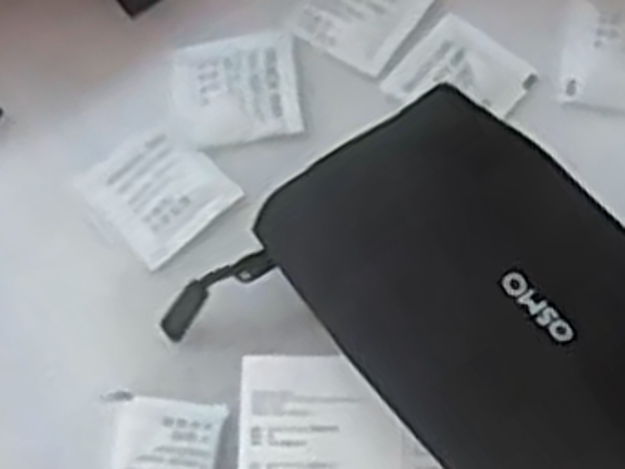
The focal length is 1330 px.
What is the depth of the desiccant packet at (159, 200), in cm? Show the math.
Edges: (116, 236), (209, 157)
Physical size ~ 4.1 cm
Apparent size = sqrt((209 - 116)**2 + (236 - 157)**2) = 122 px
Distance = focal length * physical size / apparent size = 1330 * 4.1 / 122 = 44.7 cm
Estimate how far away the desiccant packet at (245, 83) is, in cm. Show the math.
Edges: (170, 100), (300, 82)
Physical size ~ 4.4 cm
Apparent size = sqrt((300 - 170)**2 + (100 - 82)**2) = 131 px
Distance = focal length * physical size / apparent size = 1330 * 4.4 / 131 = 44.7 cm
